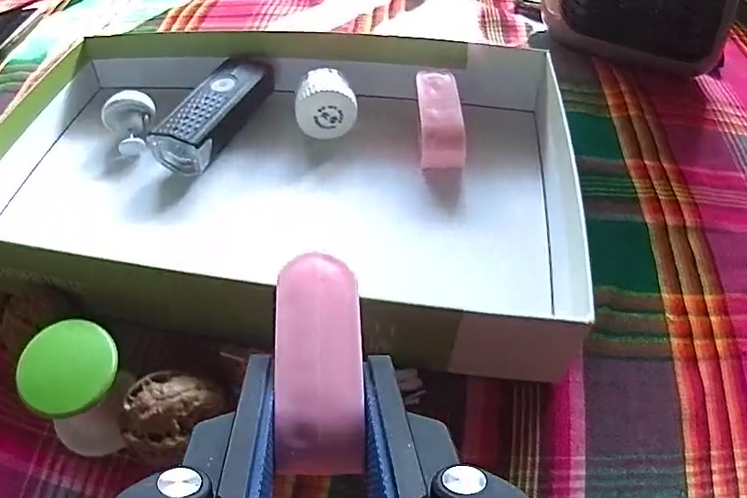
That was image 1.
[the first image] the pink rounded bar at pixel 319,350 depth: 10.8cm.
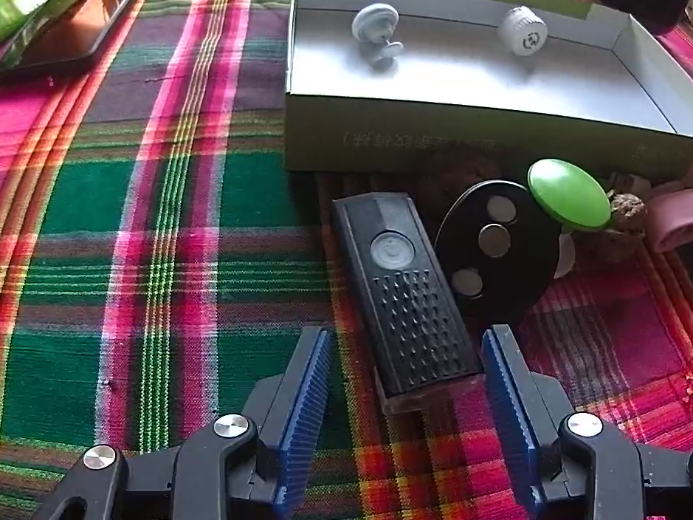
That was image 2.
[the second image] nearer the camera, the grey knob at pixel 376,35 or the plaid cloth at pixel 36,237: The plaid cloth.
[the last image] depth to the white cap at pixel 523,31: 25.0cm.
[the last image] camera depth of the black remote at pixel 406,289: 12.2cm.
